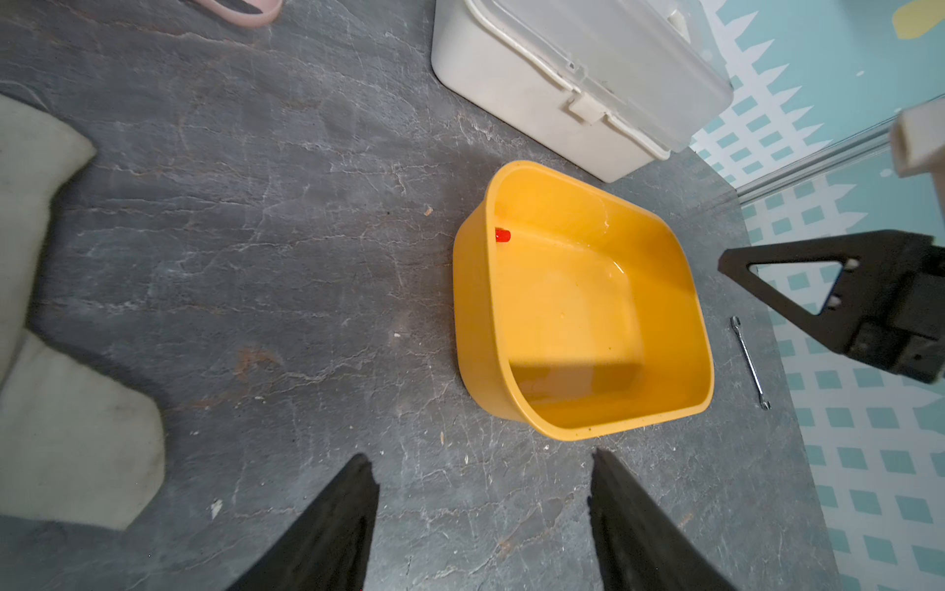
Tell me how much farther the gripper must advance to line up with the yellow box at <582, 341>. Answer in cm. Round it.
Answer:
18 centimetres
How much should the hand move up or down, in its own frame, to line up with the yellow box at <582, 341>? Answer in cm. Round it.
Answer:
9 centimetres down
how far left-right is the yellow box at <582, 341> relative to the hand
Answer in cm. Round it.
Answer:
10 centimetres to the right
